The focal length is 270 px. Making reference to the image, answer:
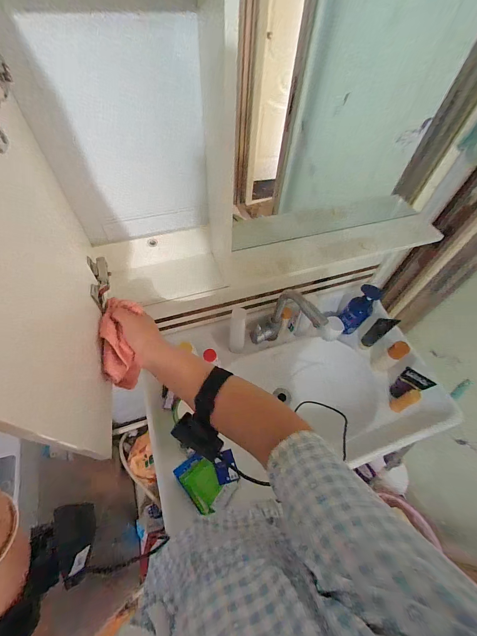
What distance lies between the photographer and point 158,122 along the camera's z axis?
36.0 centimetres

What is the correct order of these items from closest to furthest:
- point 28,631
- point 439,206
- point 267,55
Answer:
point 28,631 < point 439,206 < point 267,55

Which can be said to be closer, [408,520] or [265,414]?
[265,414]

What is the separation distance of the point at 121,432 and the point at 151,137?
1.210 m

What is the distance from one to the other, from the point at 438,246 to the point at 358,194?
37.9 centimetres

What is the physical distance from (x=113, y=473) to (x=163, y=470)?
633mm

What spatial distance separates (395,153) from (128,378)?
1029mm

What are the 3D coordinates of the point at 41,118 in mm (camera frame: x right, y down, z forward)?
(-235, -239, 319)

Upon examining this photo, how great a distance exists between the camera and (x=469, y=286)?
712 mm

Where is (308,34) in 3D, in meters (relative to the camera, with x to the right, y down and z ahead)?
(0.287, -1.165, 1.096)

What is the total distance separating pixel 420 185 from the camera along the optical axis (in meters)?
0.821

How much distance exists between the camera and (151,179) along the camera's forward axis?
419 mm

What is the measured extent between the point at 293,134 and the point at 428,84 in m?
0.749

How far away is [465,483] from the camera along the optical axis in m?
0.862

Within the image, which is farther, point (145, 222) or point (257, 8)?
point (257, 8)

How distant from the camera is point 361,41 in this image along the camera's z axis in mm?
893

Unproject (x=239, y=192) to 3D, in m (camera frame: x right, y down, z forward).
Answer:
(0.005, -1.185, 2.515)

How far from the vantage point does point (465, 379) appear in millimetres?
767

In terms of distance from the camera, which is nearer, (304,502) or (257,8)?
(304,502)

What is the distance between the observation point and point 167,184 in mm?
434

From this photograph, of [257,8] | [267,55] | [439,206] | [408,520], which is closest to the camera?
[439,206]

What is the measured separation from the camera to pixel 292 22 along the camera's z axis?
1.767 m

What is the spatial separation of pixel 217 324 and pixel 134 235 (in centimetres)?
33.6
